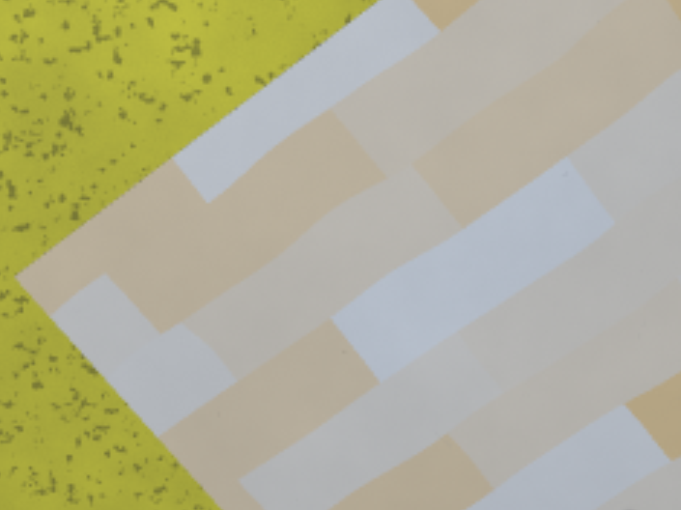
How far from the camera would you say the spot at (470,366) is? Reply in plain English.
Answer:
Maybe 540 millimeters.
What's the z-distance of the spot at (268,441) from the camera? Reply in plain English.
Answer:
It's about 555 millimeters away.
More than 200 millimeters between the camera and the spot at (108,198)? Return a boolean.
Answer:
True
Distance of the spot at (128,331) from the lens? Reply in plain English.
Answer:
Around 544 millimeters.
Checking: how far is the spot at (13,334) from my camera right now? Reply in plain English.
Answer:
Approximately 549 millimeters.
